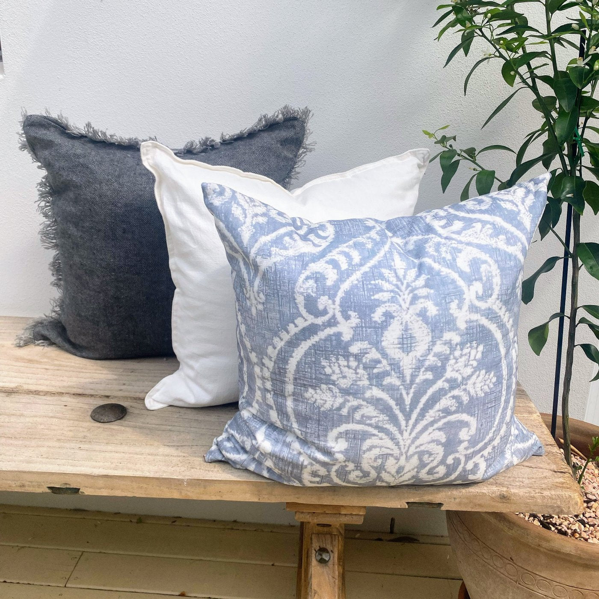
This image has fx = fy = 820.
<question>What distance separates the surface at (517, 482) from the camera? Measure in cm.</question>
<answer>That's 120.9 cm.</answer>
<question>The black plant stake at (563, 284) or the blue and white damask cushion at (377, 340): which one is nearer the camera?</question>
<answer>Should be the blue and white damask cushion.</answer>
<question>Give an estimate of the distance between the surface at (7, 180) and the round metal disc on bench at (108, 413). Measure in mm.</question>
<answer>roughly 573 mm</answer>
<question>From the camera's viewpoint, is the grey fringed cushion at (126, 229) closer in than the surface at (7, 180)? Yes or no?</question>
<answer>Yes</answer>
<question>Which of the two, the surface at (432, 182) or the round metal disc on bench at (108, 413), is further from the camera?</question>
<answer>The surface at (432, 182).</answer>
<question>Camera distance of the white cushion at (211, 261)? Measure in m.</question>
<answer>That's 1.282 m.</answer>
